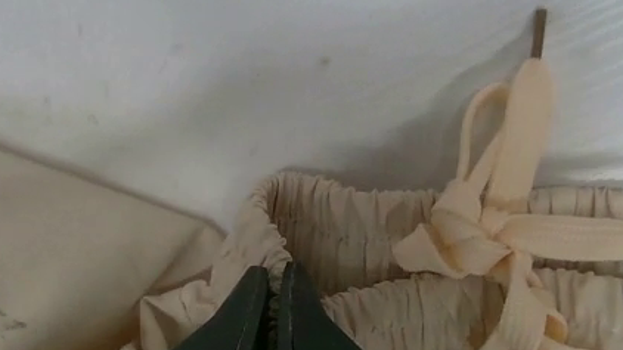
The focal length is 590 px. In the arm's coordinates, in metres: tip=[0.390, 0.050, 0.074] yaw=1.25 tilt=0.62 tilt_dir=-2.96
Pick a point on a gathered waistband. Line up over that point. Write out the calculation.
Gathered waistband: at (400, 235)
Where the gripper would land: (313, 236)
Offset right in the image ~ 0.025 m
Offset up in the image ~ 0.003 m
Image right, in the arm's axes = (cos(yaw), sin(yaw)) = (cos(1.25), sin(1.25)) = (0.315, 0.949)
Image up, in the arm's axes = (-sin(yaw), cos(yaw)) = (-0.949, 0.315)
Move = offset right * image right + offset up * image up = 0.025 * (0.315, 0.949) + 0.003 * (-0.949, 0.315) = (0.005, 0.025) m
Target = tip + move = (0.390, 0.050) + (0.005, 0.025) = (0.395, 0.075) m
Length of the move = sqrt(0.005**2 + 0.025**2) = 0.025 m
Lined up before the move (within 0.02 m)? 0.025 >= 0.02, so no
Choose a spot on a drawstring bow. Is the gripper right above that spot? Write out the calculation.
Drawstring bow: at (496, 239)
Where the gripper would land: (313, 236)
Offset right in the image ~ 0.051 m
Offset up in the image ~ 0.008 m
Image right, in the arm's axes = (cos(yaw), sin(yaw)) = (cos(1.25), sin(1.25)) = (0.315, 0.949)
Image up, in the arm's axes = (-sin(yaw), cos(yaw)) = (-0.949, 0.315)
Move = offset right * image right + offset up * image up = 0.051 * (0.315, 0.949) + 0.008 * (-0.949, 0.315) = (0.008, 0.051) m
Target = tip + move = (0.390, 0.050) + (0.008, 0.051) = (0.398, 0.101) m
Length of the move = sqrt(0.008**2 + 0.051**2) = 0.052 m
Lined up (within 0.02 m)? 0.052 >= 0.02, so no
